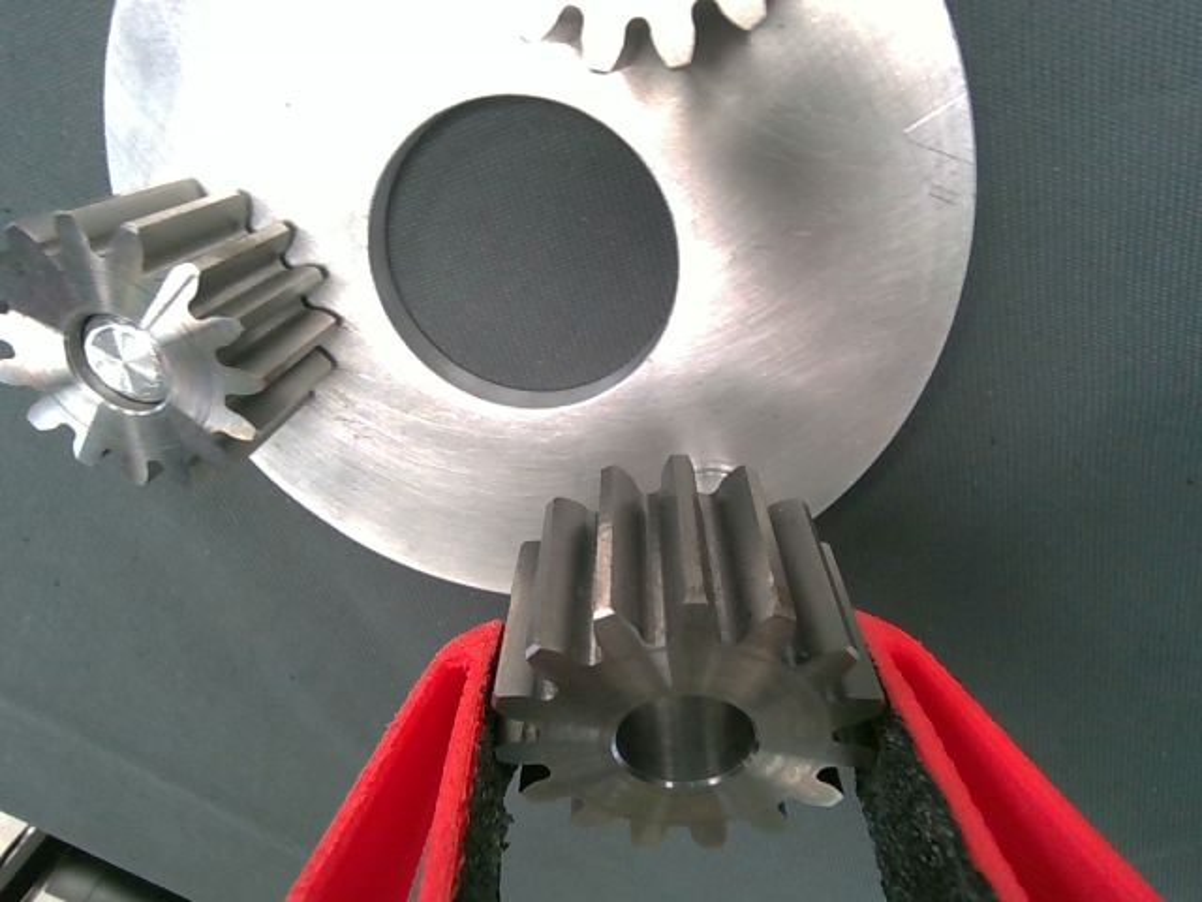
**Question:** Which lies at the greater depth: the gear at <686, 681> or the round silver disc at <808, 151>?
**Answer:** round silver disc

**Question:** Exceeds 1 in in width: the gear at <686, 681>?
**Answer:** yes

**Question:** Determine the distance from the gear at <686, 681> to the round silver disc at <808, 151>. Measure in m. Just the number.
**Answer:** 0.07

